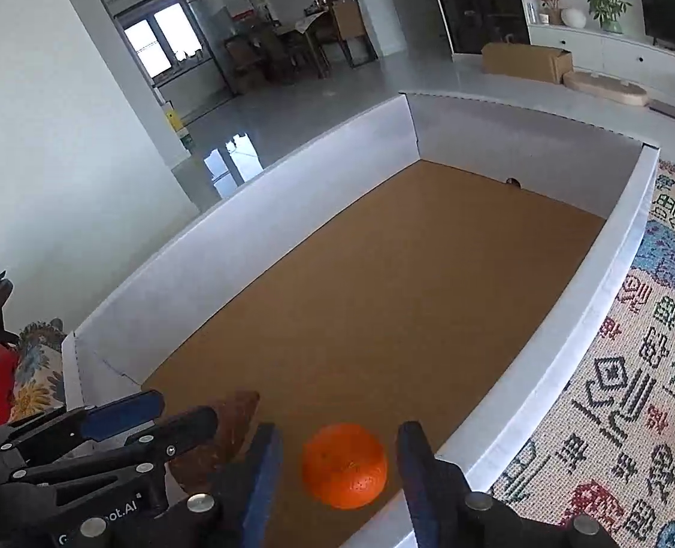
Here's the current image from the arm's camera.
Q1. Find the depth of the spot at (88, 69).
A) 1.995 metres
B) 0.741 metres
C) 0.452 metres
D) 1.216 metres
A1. D)

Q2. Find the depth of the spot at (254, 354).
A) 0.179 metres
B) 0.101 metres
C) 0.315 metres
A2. C)

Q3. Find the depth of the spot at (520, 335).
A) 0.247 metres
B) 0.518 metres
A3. A)

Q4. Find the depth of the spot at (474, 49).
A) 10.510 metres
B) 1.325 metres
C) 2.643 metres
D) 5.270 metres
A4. C)

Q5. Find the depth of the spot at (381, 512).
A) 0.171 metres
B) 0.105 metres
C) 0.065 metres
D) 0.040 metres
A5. B)

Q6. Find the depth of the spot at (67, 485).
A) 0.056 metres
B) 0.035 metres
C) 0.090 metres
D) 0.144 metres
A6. C)

